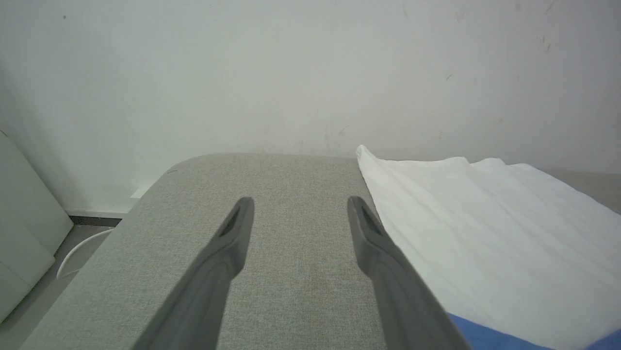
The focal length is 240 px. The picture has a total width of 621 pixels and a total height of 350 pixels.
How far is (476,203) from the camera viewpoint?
12.08 inches

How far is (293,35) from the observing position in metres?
0.434

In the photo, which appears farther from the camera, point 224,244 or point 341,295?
point 341,295

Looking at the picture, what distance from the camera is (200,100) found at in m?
0.516

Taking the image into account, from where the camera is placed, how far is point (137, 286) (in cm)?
21.9

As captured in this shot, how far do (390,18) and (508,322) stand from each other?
0.453 metres

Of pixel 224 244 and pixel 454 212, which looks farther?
pixel 454 212

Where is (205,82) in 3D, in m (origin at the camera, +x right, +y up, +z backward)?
(-0.216, 0.180, -0.492)

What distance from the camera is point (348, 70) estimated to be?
1.540 ft

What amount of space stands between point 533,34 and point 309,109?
445 millimetres

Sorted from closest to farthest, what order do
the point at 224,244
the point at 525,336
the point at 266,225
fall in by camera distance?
1. the point at 224,244
2. the point at 525,336
3. the point at 266,225

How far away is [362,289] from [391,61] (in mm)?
415

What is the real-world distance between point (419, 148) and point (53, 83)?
0.838 meters

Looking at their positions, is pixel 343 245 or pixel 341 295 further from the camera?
pixel 343 245

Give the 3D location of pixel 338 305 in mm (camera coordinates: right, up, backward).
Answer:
(25, -116, -202)

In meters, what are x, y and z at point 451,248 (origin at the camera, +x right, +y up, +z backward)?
(0.147, -0.082, -0.244)

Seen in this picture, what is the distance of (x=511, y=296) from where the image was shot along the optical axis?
0.658 ft

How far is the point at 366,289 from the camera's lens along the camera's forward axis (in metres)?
0.212

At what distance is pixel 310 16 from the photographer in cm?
41.6

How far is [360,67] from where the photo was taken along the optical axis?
1.527 feet

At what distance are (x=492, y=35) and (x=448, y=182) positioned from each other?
0.988 feet

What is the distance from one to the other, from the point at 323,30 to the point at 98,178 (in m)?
0.707

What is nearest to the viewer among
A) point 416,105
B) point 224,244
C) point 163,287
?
point 224,244
